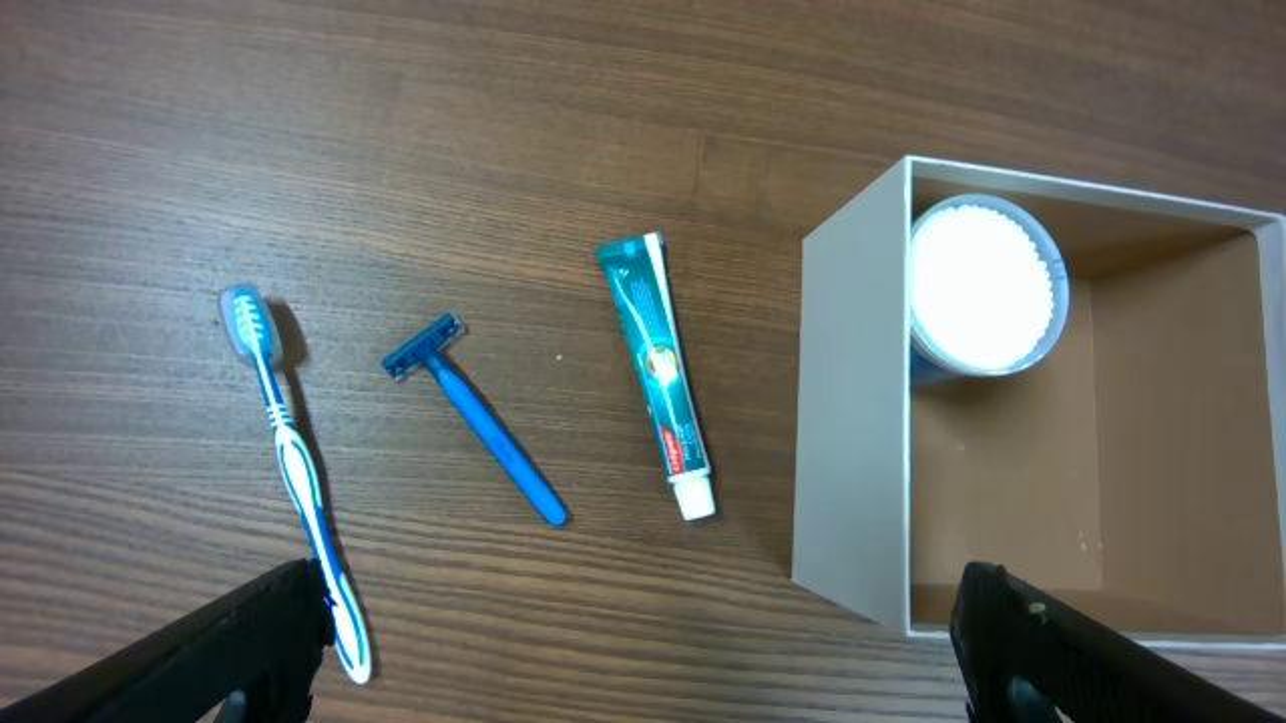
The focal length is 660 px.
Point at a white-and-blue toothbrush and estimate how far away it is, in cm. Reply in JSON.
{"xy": [248, 320], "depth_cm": 28.5}
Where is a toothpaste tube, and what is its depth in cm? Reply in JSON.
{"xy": [631, 258], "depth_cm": 33.3}
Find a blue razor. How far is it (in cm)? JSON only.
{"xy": [422, 350], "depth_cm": 30.6}
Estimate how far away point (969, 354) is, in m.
0.28
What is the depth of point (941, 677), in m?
0.34
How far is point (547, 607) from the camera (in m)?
0.31
